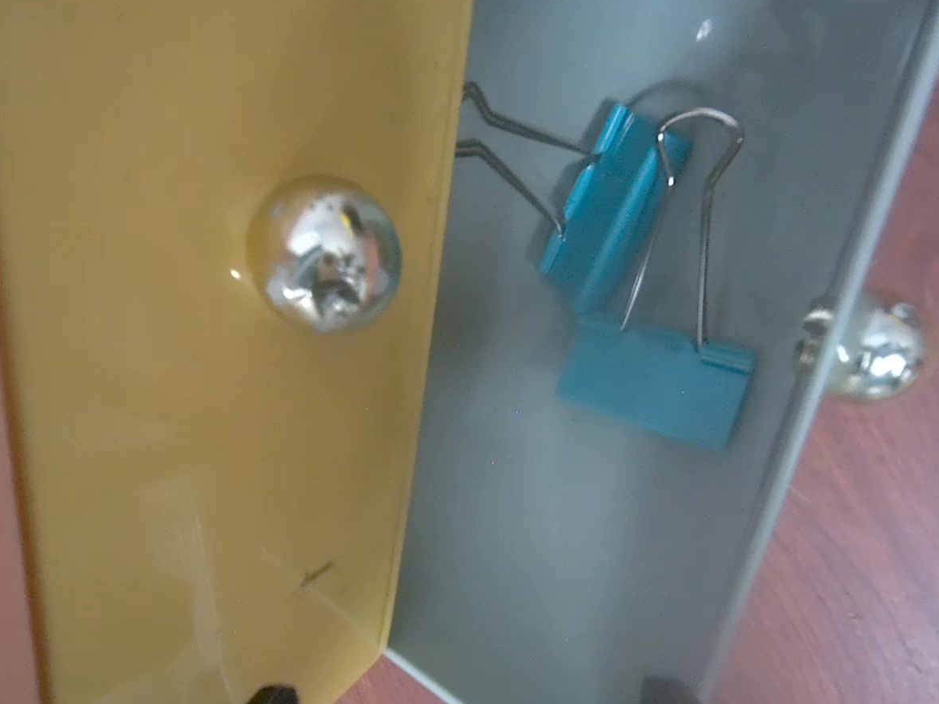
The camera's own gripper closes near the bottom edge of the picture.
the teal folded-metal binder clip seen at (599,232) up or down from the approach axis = up
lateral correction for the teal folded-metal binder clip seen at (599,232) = right
